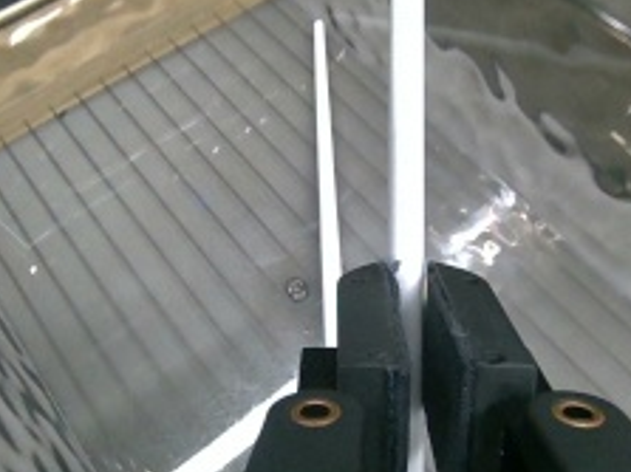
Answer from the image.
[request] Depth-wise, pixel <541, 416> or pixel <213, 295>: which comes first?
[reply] pixel <541, 416>
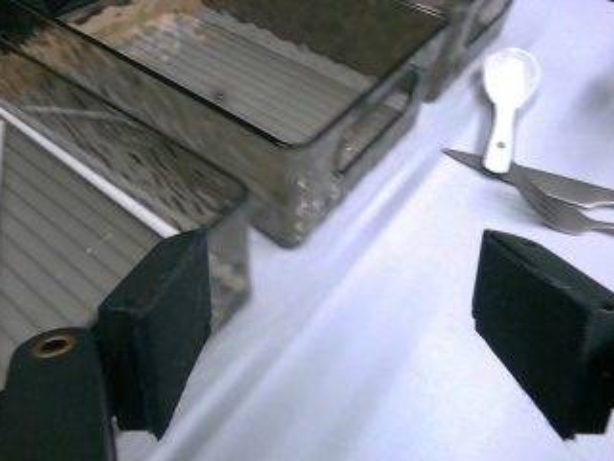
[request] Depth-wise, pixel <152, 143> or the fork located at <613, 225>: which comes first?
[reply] pixel <152, 143>
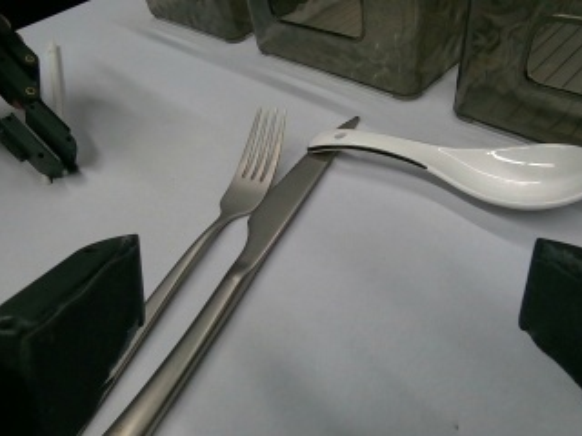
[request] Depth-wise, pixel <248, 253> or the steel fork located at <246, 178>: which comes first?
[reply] pixel <248, 253>
